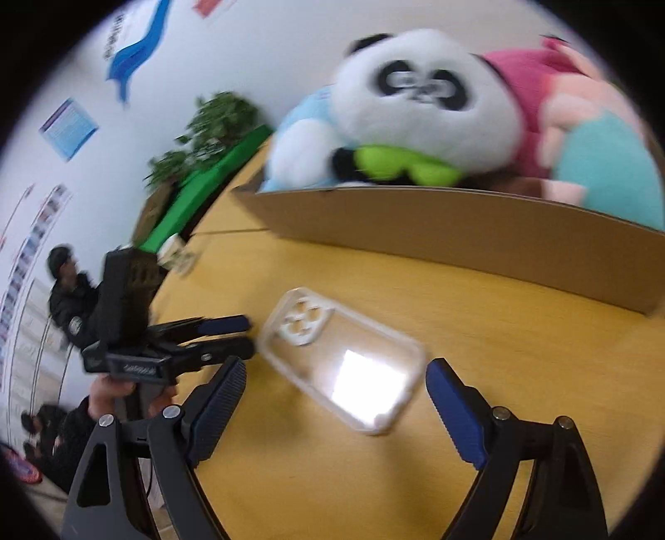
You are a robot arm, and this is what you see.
Relative to the camera, is the case seen at x=341, y=362 closer or farther than the green planter? closer
In the picture, is the green planter further left or further right than the case seen at x=341, y=362? left
When the green planter is moved to the cardboard box seen at x=457, y=233, does it go right or left in the photo? right
